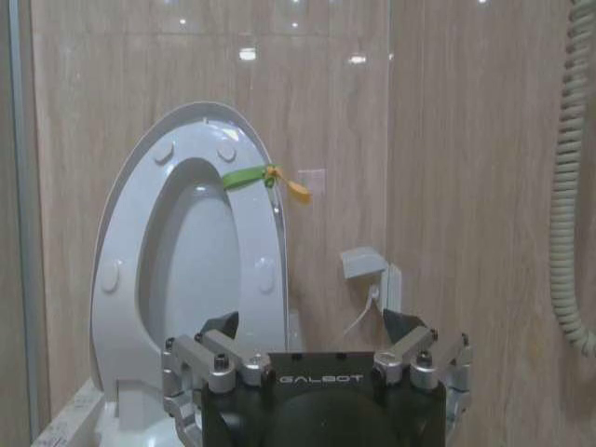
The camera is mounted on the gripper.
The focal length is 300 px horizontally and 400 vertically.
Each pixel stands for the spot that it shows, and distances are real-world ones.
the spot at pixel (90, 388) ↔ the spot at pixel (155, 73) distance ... 0.662 m
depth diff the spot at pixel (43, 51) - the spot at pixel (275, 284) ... 0.332 m
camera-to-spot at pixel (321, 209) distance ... 0.936 m
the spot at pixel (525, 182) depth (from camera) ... 0.371 m
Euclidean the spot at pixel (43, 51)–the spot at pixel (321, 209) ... 0.914 m
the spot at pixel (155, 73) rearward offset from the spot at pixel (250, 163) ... 0.281 m
